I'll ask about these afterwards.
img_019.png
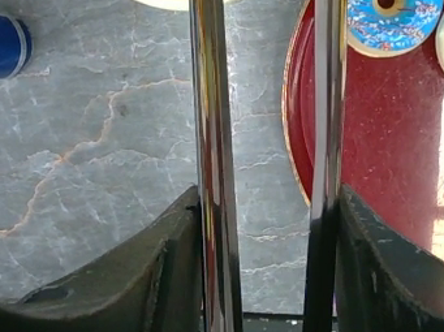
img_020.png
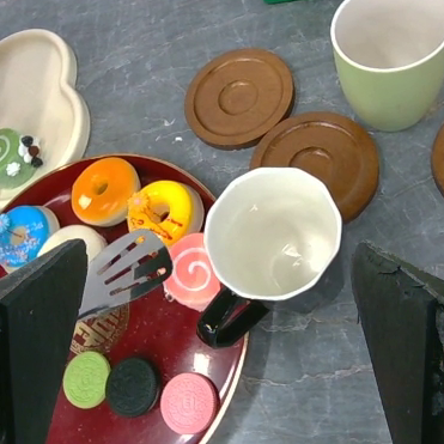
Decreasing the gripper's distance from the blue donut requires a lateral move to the left.
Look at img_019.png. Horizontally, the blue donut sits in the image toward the right.
